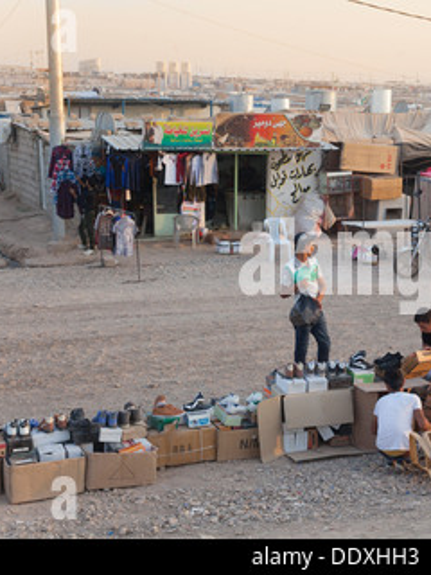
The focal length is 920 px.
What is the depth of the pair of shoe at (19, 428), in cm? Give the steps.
Opposite edges: (4, 427), (31, 427)
True size across the line of sight: about 23.2 cm
Apparent size = 31 - 4 = 27 px
Distance = focal length * true size / apparent size = 920 * 23.2 / 27 = 790.5 cm
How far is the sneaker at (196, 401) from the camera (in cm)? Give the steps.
Opposite edges: (184, 410), (204, 394)
True size across the line of sight: about 23.8 cm
Apparent size = sqrt((204 - 184)^2 + (410 - 394)^2) = 26 px
Distance = focal length * true size / apparent size = 920 * 23.8 / 26 = 842.2 cm
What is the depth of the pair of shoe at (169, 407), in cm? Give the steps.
Opposite edges: (151, 410), (183, 412)
True size across the line of sight: about 29.2 cm
Apparent size = sqrt((183 - 151)^2 + (412 - 410)^2) = 32 px
Distance = focal length * true size / apparent size = 920 * 29.2 / 32 = 839.5 cm
